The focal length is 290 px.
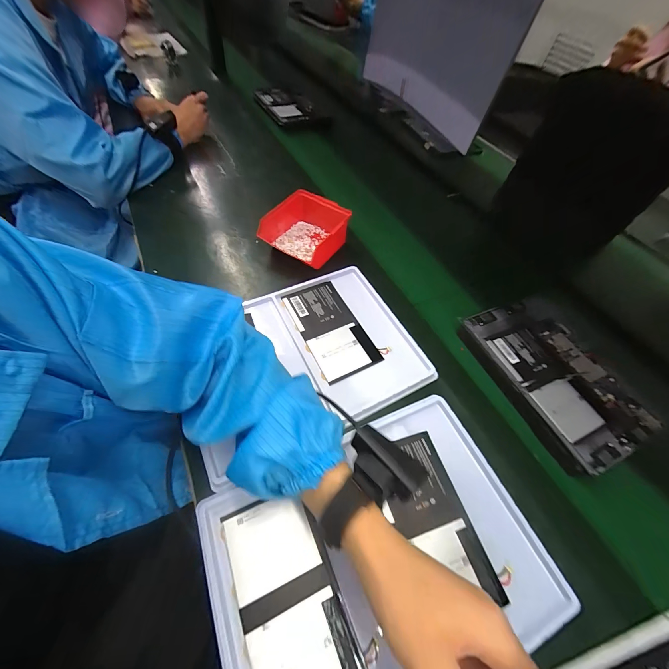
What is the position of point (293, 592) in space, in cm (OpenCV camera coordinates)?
(-3.9, 24.7, 28.1)

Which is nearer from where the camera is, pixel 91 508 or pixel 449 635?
pixel 449 635

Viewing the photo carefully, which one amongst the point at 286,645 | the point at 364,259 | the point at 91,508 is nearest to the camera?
the point at 91,508

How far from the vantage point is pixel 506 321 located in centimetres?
49.0

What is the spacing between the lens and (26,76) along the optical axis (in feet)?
1.60

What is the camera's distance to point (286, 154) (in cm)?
78.4

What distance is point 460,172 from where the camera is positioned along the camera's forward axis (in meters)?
1.00

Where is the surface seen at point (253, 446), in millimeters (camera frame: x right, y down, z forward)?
(-64, 90, 235)

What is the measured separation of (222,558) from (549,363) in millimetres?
497

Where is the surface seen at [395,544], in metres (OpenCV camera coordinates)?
(0.045, 0.153, 0.214)

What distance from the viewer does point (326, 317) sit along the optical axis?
0.47 metres

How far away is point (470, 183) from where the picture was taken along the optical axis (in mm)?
1045

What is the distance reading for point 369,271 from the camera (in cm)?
53.4

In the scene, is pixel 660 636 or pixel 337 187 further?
pixel 337 187

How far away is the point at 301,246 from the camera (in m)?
0.56

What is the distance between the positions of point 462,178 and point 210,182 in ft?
2.74

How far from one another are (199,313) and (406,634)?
0.28 metres

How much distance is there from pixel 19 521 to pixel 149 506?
0.460 feet

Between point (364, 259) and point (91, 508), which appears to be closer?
point (91, 508)

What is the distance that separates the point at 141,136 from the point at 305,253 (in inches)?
17.78

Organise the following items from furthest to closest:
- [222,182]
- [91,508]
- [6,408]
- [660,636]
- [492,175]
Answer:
1. [492,175]
2. [222,182]
3. [91,508]
4. [6,408]
5. [660,636]

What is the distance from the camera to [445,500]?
1.096 feet

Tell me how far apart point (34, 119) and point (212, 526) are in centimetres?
71.8
